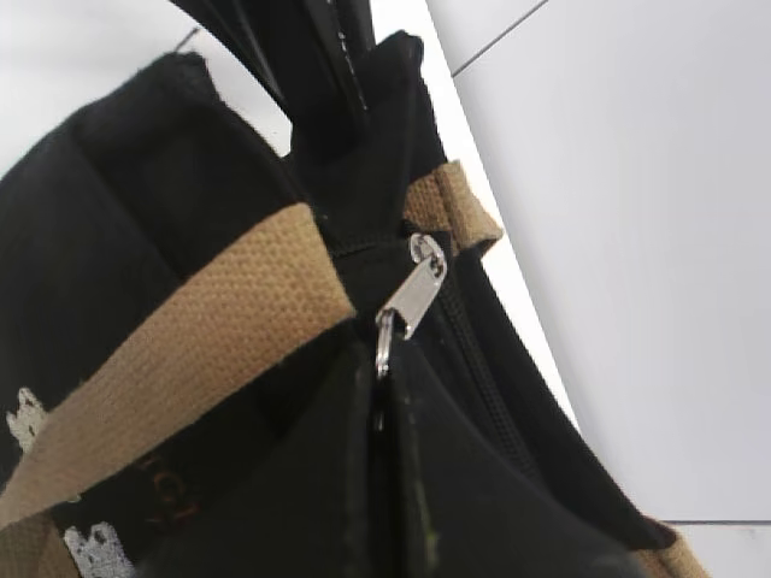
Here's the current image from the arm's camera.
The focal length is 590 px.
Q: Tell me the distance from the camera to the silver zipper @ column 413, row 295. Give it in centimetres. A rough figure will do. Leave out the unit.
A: 13
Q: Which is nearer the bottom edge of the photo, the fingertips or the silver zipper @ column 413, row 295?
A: the fingertips
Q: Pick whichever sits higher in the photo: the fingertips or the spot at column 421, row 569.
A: the fingertips
